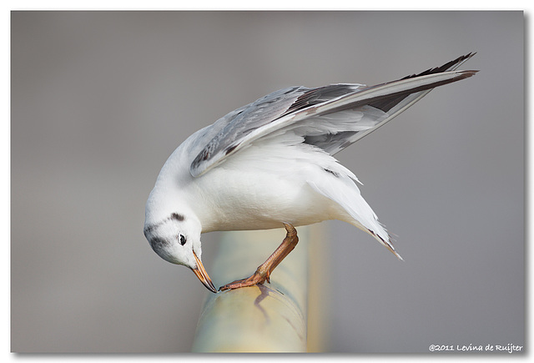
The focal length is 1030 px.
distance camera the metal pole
97.7 centimeters
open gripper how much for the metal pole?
9.8 centimeters
